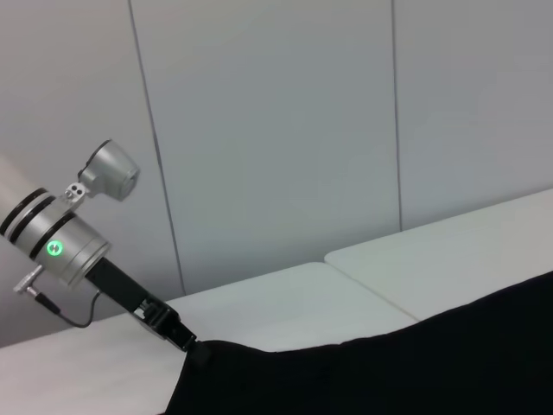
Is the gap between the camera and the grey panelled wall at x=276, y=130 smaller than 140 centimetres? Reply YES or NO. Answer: YES.
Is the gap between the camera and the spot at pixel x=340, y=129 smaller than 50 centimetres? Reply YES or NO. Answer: NO.
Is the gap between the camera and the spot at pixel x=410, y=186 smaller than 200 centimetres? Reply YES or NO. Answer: YES.
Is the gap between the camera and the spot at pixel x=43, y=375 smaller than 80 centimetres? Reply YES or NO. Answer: YES.
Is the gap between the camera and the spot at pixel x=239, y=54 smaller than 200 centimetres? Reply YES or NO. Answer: YES.
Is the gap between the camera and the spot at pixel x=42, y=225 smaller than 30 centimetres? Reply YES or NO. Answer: NO.
